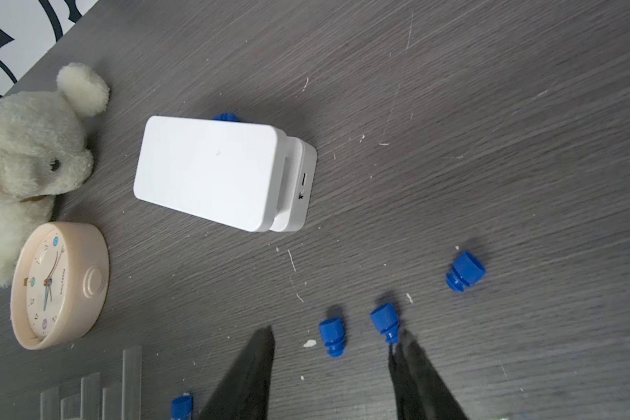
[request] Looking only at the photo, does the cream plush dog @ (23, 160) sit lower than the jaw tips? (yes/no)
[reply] No
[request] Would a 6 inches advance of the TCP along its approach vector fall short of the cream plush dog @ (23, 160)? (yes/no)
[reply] Yes
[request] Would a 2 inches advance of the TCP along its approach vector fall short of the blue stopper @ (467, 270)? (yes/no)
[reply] Yes
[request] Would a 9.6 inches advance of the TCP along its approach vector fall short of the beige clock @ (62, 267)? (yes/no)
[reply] No
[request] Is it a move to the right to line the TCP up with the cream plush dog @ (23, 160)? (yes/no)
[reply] No
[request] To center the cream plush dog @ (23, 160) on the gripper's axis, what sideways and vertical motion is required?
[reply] 33.2 centimeters left / 4.4 centimeters down
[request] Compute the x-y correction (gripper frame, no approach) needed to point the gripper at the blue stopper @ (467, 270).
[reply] 7.1 centimeters right / 4.0 centimeters down
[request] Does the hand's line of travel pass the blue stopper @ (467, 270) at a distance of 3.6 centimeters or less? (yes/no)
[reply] No
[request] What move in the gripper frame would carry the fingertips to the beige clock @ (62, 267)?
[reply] 30.2 centimeters left / 14.6 centimeters down / 18.2 centimeters forward
